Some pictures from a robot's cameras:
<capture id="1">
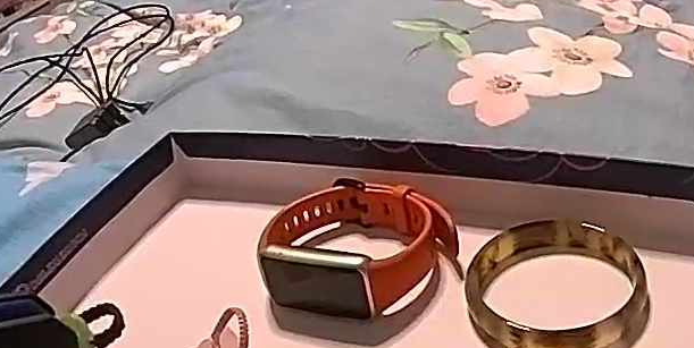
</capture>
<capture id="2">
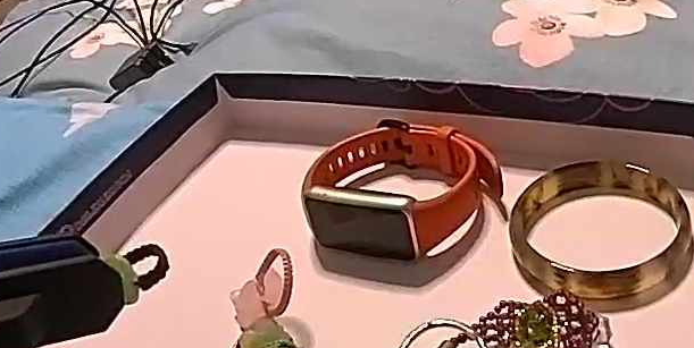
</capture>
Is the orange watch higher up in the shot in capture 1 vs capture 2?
No
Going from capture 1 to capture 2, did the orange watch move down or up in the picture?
Up
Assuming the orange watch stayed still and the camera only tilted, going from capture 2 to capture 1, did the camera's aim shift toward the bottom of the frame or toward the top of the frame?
Toward the top of the frame
